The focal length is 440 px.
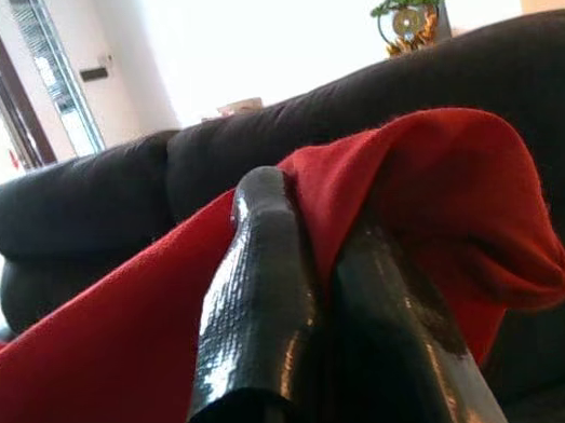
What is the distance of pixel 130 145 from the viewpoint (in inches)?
34.00

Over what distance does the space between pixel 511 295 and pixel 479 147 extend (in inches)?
1.09

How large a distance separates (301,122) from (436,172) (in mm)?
573

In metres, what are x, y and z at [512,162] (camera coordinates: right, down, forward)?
(0.041, -0.009, 0.079)

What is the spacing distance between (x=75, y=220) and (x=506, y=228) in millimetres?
946

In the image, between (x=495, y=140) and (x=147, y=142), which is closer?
(x=495, y=140)

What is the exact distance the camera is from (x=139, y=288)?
8.7 cm

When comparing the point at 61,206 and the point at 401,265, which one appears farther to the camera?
the point at 61,206

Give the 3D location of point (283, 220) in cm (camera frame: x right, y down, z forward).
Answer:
(0.0, 0.1, 6.6)

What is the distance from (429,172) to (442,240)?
0.046ft

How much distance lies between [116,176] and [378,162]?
84.5 centimetres

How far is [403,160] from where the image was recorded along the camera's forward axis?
7.6cm

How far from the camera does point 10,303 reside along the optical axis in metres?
1.058

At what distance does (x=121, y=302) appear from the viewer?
86 mm

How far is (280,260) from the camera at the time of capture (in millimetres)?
59

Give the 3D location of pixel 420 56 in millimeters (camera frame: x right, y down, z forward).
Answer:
(176, -198, 556)

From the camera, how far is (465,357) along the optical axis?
0.196 feet

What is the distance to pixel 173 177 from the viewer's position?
0.796 m

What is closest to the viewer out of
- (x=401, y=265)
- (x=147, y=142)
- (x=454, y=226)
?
(x=401, y=265)

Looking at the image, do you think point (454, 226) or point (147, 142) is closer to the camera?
point (454, 226)

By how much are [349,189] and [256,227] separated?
16 millimetres

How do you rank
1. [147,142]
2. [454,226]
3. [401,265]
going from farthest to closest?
1. [147,142]
2. [454,226]
3. [401,265]

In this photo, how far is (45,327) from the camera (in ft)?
0.290
